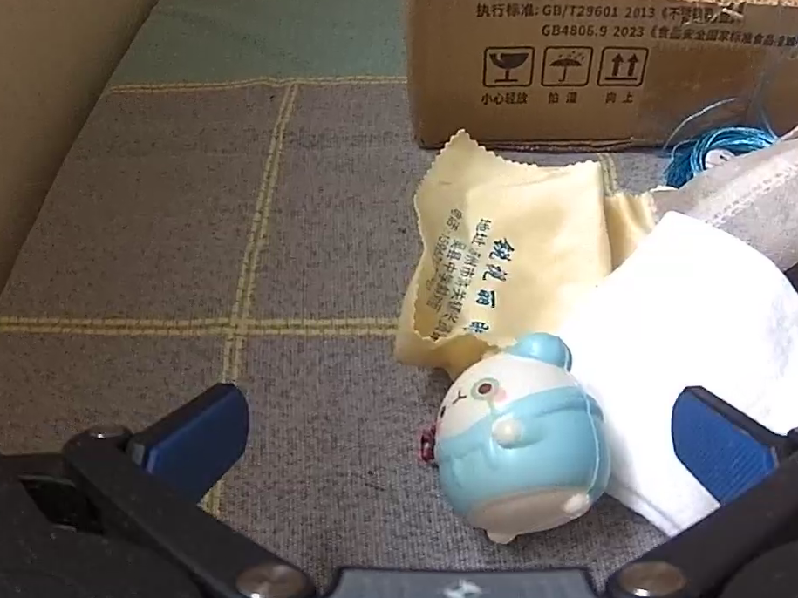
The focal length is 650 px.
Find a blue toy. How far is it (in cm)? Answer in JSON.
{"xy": [519, 432], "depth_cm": 14.7}
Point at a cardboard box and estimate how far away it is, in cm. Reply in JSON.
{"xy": [582, 7], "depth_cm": 23.5}
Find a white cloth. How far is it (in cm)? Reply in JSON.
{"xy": [698, 310], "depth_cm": 20.3}
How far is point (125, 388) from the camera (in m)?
0.197
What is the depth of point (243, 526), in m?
0.168
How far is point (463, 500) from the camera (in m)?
0.152
